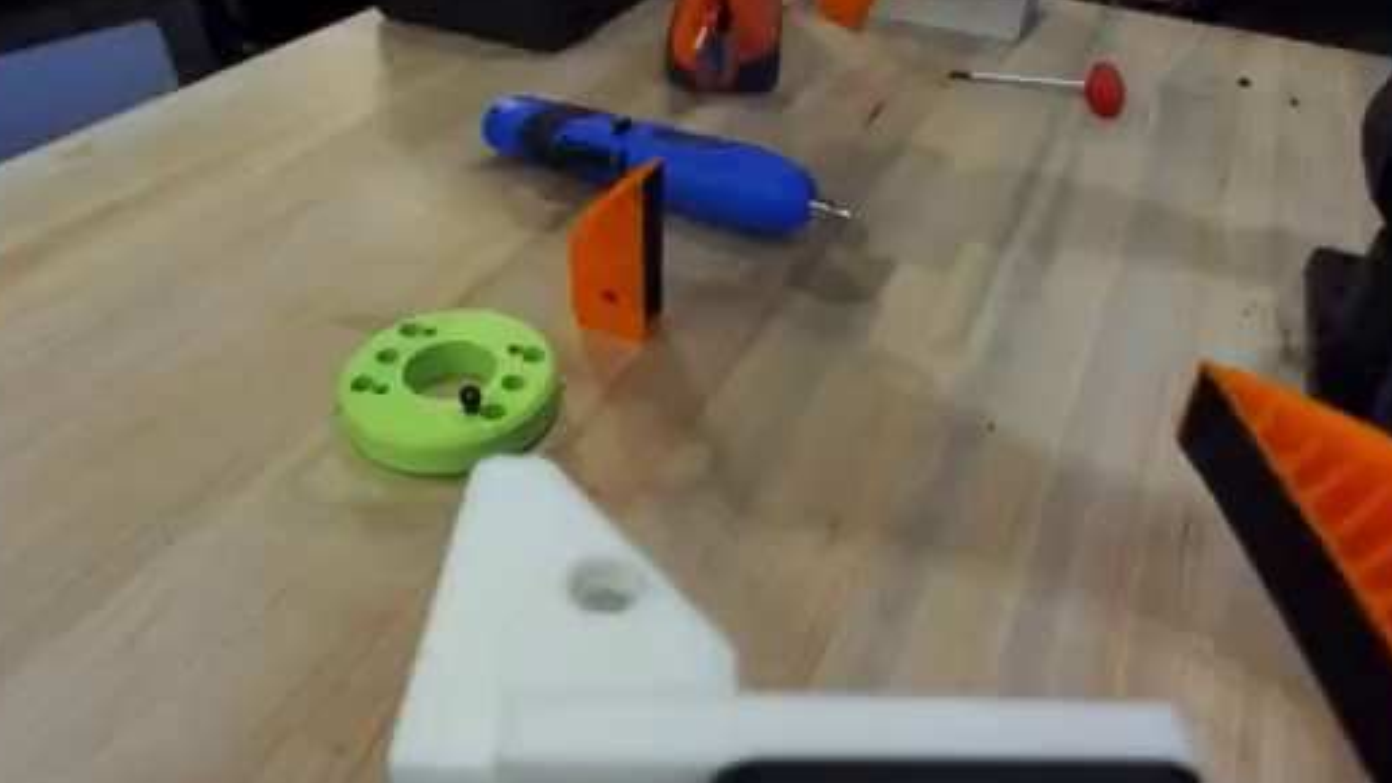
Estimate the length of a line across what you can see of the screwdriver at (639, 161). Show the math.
Physical span ≈ 22.1 cm
Opposite edges: (483, 122), (849, 214)
Span in the image = √((849 − 483)² + (214 − 122)²) = 377 px
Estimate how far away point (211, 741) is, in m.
0.30
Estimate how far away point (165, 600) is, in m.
0.34
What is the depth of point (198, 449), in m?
0.39
